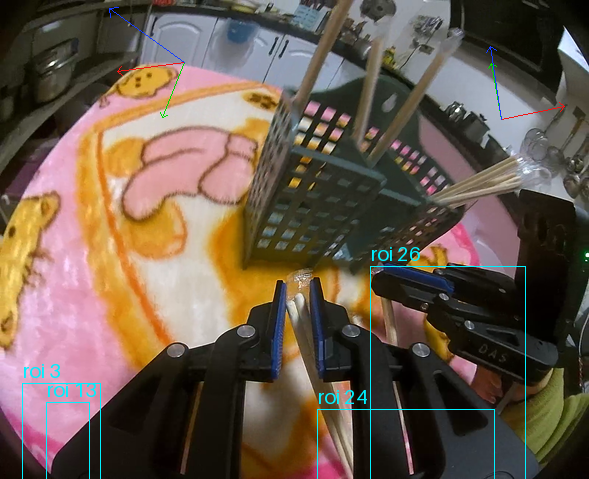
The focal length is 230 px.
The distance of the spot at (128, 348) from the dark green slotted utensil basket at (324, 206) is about 6.4 in.
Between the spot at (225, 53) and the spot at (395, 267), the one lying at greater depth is the spot at (225, 53).
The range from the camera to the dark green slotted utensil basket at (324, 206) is 5.6 in.
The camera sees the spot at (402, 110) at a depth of 4.8 in.
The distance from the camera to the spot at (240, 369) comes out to 2.5 in.
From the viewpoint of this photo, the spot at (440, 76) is 39.3 in away.
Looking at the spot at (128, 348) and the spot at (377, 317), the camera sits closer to the spot at (128, 348).
